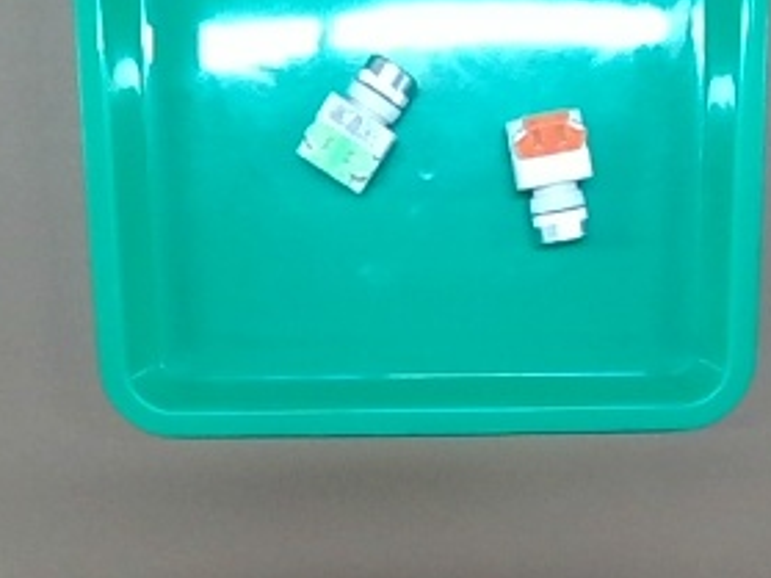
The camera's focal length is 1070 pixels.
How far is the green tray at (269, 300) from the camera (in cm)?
52.2
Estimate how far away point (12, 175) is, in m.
0.54
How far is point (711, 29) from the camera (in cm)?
53.8
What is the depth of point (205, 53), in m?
0.54
